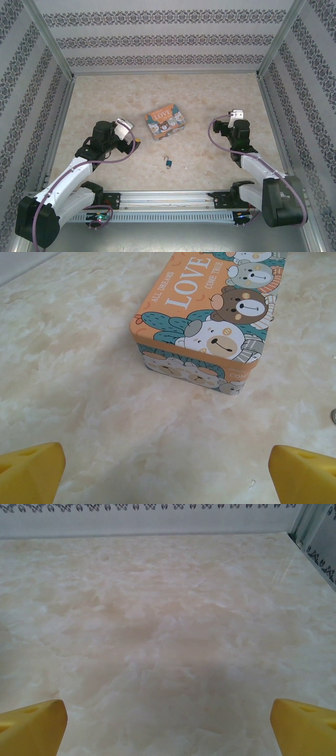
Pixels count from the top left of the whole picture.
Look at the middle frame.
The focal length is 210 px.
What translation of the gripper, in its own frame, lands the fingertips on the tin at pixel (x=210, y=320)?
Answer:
4.3 centimeters right, then 3.6 centimeters up, then 13.4 centimeters forward
